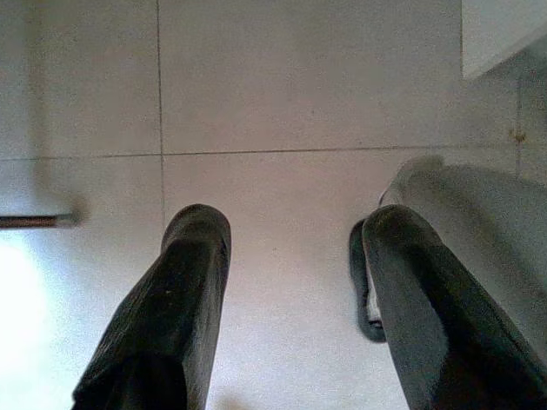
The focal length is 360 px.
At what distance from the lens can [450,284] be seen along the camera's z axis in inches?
2.56

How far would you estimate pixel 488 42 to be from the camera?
492 mm

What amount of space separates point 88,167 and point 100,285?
0.673 feet

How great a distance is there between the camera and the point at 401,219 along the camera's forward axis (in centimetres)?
9.2

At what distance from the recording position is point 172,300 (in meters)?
0.061

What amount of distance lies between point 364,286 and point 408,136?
25.5cm

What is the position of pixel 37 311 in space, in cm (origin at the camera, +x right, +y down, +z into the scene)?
(-41.8, 18.9, 62.0)

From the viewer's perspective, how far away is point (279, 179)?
0.583 m

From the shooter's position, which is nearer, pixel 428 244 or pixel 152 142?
pixel 428 244

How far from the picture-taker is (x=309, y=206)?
1.906ft

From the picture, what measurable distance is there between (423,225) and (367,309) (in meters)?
0.532

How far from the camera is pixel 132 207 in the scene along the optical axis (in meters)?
0.598

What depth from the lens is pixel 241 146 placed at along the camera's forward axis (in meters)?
0.585

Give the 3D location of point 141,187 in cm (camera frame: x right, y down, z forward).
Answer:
(-22.4, -3.0, 59.6)

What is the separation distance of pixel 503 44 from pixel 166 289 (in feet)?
1.824

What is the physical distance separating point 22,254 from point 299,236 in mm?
487

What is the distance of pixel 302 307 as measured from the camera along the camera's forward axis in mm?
591

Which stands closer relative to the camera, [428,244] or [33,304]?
[428,244]

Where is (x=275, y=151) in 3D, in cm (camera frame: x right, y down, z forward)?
(0.2, -8.8, 58.3)

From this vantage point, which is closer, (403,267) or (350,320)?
(403,267)

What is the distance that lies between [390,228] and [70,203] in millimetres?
641
